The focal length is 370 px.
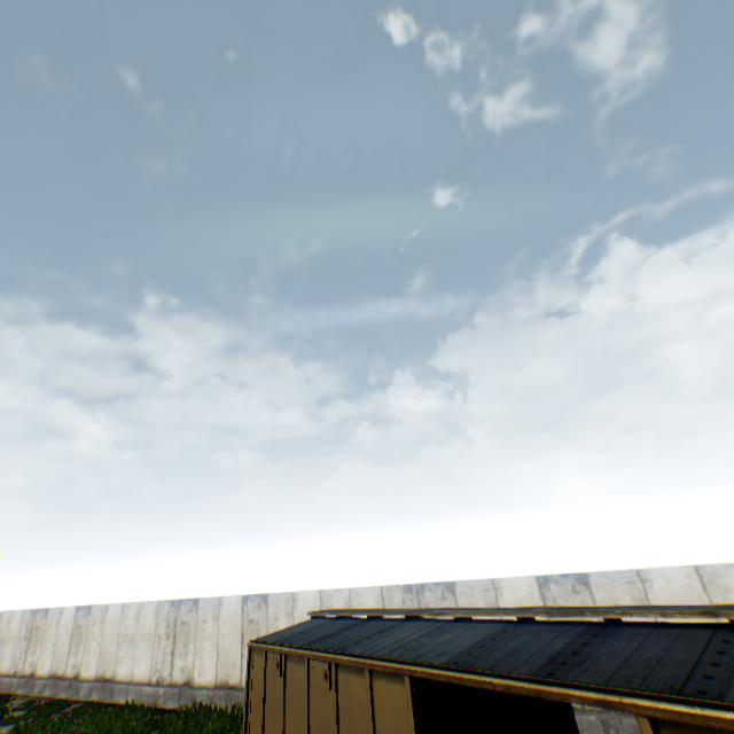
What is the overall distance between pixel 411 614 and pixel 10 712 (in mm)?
22096

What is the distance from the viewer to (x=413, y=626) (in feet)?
19.5

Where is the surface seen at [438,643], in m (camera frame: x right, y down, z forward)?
(0.94, 3.65, 4.84)

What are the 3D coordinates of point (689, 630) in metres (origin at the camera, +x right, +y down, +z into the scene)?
(3.14, 2.56, 3.56)

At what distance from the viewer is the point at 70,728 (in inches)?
511

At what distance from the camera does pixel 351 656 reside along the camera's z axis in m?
5.27

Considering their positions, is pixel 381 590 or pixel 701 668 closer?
pixel 701 668

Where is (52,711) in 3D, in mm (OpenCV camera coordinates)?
(-13444, 14717, 15672)

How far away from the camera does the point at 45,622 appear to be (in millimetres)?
19312

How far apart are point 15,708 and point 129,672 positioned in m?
6.25

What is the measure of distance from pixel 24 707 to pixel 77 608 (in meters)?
3.92

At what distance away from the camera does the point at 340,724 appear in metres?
5.21

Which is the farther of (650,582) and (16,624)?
(16,624)

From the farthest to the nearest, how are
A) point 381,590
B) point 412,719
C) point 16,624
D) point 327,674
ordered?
1. point 16,624
2. point 381,590
3. point 327,674
4. point 412,719

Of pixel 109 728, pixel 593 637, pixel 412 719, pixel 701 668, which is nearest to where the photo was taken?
pixel 701 668

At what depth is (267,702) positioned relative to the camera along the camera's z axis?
6.83 metres

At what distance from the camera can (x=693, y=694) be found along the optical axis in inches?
101

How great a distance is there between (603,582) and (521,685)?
334 inches

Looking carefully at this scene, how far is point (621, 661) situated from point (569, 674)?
1.60 feet

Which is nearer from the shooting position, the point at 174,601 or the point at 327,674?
the point at 327,674

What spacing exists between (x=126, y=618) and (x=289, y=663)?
15.4 metres

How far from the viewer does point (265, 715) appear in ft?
22.3

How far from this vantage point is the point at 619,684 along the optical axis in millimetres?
2908
